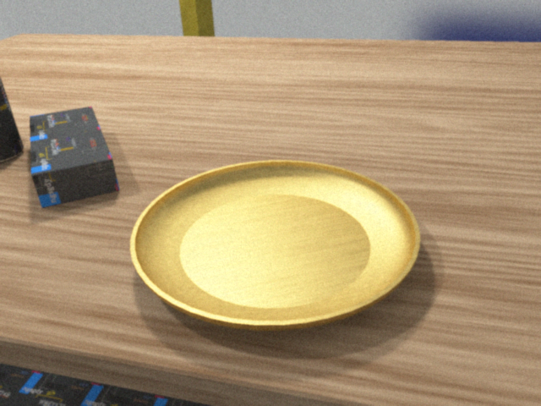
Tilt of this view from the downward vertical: 59°
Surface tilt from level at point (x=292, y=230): 0°
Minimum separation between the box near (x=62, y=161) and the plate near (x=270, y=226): 78 mm
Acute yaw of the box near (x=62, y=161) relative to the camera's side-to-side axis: 65°
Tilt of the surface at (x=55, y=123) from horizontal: 0°
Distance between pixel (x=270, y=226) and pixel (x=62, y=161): 231 mm
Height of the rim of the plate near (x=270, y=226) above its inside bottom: 21 mm
